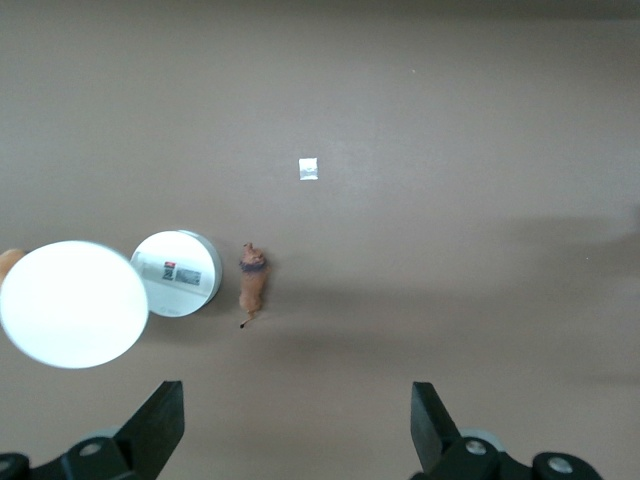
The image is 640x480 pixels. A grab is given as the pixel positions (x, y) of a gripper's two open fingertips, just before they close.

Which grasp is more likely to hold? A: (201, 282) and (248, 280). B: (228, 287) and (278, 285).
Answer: B

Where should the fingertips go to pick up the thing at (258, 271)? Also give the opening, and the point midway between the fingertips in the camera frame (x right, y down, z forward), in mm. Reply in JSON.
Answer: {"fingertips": [[231, 264], [276, 275]], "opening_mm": 61, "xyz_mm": [-90, 34, 511]}

